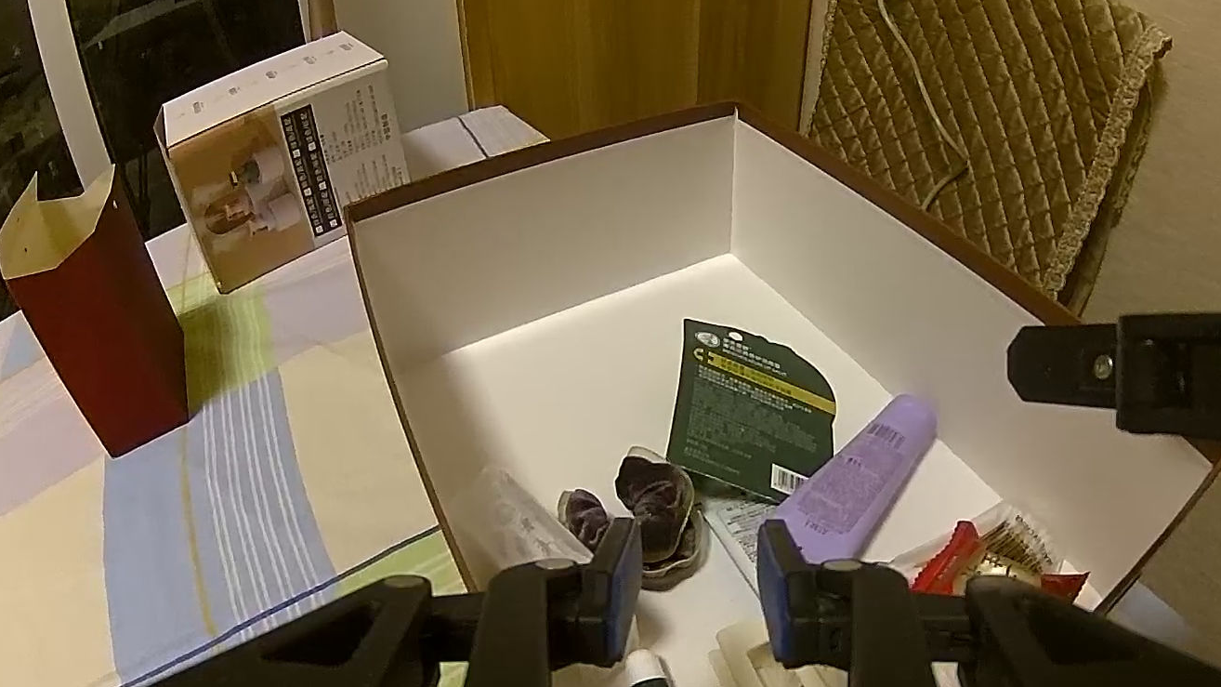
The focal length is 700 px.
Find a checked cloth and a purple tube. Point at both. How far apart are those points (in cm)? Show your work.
Checked cloth: at (206, 444), depth ≈ 34.2 cm
Purple tube: at (857, 482), depth ≈ 31.2 cm
Gap in the image plane ≈ 37.3 cm
Depth gap = 34.2 - 31.2 = 3.0 cm
Total distance = √(gap in the image plane² + depth gap²) = √(37.3² + 3.0²) = 37.4 cm
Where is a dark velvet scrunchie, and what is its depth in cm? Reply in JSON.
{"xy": [657, 495], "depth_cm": 29.7}
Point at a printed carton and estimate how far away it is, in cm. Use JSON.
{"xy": [290, 156], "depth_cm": 42.8}
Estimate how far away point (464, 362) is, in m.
0.397
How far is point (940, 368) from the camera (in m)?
0.340
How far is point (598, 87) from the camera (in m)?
0.757
